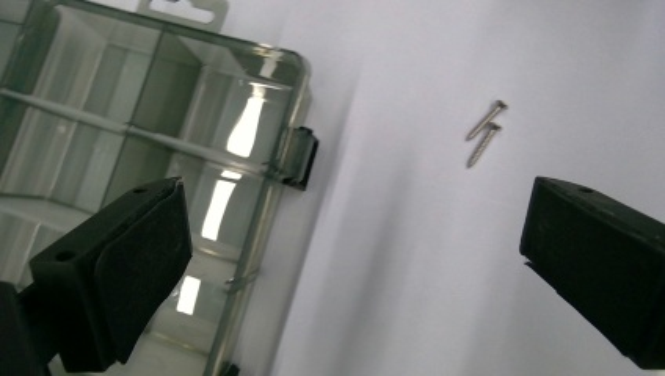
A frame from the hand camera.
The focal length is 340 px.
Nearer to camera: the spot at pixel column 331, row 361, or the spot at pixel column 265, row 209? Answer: spot at pixel column 265, row 209
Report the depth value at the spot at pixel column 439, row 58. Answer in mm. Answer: 175
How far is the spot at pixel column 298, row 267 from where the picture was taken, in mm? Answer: 171
